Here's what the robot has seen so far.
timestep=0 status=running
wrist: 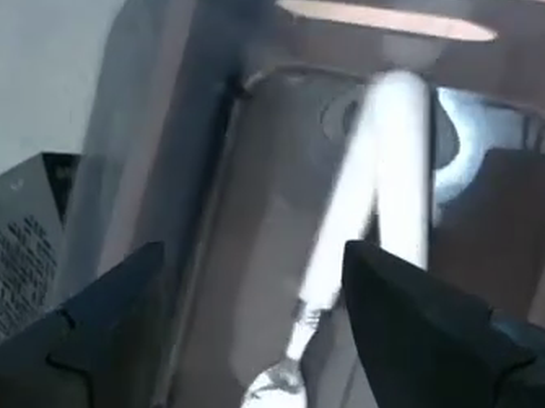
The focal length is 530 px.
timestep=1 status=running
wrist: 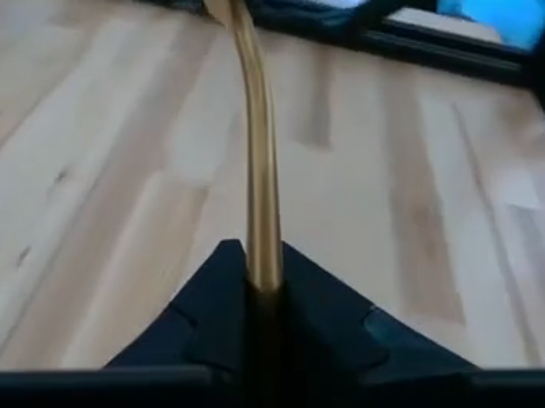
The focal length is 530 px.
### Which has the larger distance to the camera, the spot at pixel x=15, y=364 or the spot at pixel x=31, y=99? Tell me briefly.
The spot at pixel x=31, y=99, by depth.

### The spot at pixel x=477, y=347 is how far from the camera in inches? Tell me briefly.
13.1 in from the camera.

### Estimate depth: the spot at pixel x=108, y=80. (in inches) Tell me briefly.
Roughly 17.9 in.

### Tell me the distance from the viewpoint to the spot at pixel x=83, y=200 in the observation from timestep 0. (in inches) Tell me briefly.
Maybe 6.1 in.

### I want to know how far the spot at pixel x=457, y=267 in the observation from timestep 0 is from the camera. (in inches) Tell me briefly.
Somewhere near 7.4 in.

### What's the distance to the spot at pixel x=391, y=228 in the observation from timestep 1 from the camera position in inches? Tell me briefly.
15.5 in, roughly.

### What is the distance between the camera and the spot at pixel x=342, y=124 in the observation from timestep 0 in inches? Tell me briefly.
7.8 in, roughly.

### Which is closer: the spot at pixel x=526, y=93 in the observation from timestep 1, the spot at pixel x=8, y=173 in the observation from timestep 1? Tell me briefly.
The spot at pixel x=8, y=173 in the observation from timestep 1, by the look of it.

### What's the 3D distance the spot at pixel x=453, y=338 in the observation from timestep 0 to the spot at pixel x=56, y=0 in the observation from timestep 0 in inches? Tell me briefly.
57.7 in

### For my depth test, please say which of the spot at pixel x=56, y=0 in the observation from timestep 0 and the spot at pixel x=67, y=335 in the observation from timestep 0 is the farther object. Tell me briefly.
I'd go with the spot at pixel x=56, y=0 in the observation from timestep 0.

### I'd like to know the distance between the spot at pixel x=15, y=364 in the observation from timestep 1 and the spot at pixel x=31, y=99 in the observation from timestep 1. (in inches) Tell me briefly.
The distance is about 9.5 in.

